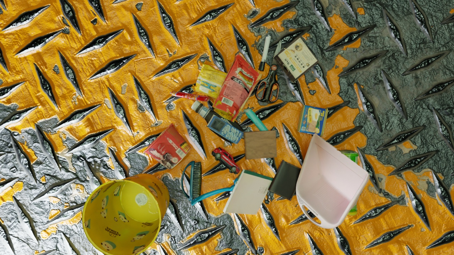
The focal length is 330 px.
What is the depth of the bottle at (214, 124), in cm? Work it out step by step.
Edge pixels: (191, 107), (243, 137)
True size across the line of sight ≈ 21.1 cm
Apparent size = √((243 - 191)² + (137 - 107)²) = 60 px
Distance = focal length · true size / apparent size = 330 · 21.1 / 60 = 116.1 cm
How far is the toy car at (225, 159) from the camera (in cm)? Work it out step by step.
Edge pixels: (214, 149), (239, 171)
True size across the line of sight ≈ 11.9 cm
Apparent size = √((239 - 214)² + (171 - 149)²) = 33 px
Distance = focal length · true size / apparent size = 330 · 11.9 / 33 = 119.0 cm
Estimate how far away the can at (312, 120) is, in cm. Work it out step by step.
Edge pixels: (314, 106), (310, 134)
True size across the line of sight ≈ 9.8 cm
Apparent size = √((314 - 310)² + (134 - 106)²) = 28 px
Distance = focal length · true size / apparent size = 330 · 9.8 / 28 = 115.5 cm
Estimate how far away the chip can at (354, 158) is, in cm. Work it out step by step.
Edge pixels: (347, 150), (355, 214)
True size across the line of sight ≈ 22.8 cm
Apparent size = √((355 - 347)² + (214 - 150)²) = 64 px
Distance = focal length · true size / apparent size = 330 · 22.8 / 64 = 117.6 cm
